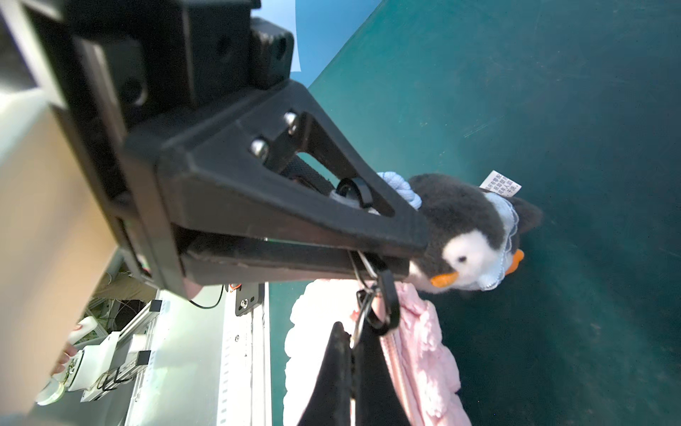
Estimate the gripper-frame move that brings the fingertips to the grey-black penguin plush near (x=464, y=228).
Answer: 5.6 cm right; 2.9 cm up; 3.1 cm forward.
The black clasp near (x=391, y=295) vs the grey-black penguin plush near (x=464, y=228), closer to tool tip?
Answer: The black clasp.
